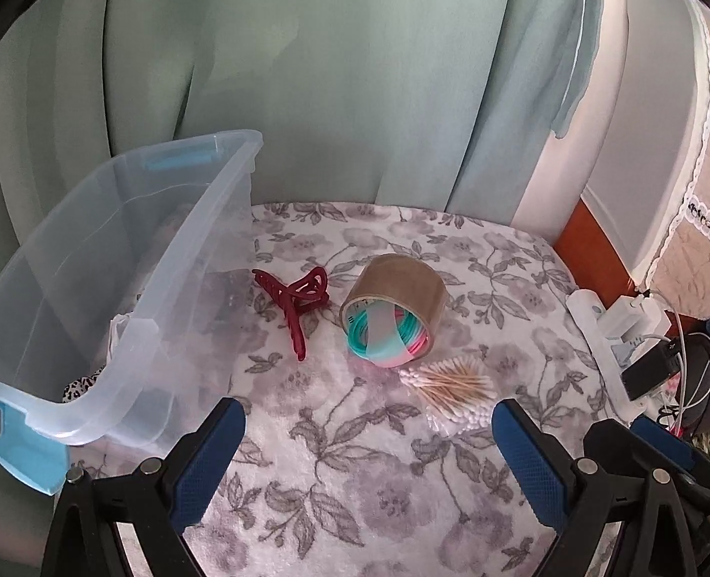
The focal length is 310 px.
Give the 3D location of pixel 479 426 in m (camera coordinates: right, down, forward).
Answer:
(0.103, 0.112, 0.219)

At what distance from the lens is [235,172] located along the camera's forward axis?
19.7 cm

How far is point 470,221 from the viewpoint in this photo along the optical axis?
1.519ft

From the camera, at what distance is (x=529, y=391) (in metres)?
0.259

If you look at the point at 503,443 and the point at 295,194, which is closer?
the point at 503,443

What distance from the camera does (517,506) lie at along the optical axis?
17.8cm

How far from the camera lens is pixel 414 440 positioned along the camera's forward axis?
225mm

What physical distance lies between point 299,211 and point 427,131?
0.722 feet

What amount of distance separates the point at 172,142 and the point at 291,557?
402 millimetres

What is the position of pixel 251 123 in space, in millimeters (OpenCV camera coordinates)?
(-130, -209, 330)

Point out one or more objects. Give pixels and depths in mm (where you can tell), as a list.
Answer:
- brown tape roll (398, 284): 242 mm
- clear plastic bin (133, 291)
- padded headboard (655, 113)

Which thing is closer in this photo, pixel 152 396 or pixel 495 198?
pixel 152 396

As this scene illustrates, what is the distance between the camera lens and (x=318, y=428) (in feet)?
0.756

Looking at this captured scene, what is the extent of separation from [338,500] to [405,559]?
7.0 cm

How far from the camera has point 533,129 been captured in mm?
336

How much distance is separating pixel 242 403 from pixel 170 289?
0.162 meters

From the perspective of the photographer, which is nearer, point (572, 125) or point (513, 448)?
point (513, 448)

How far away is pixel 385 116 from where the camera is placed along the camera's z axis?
0.342 meters
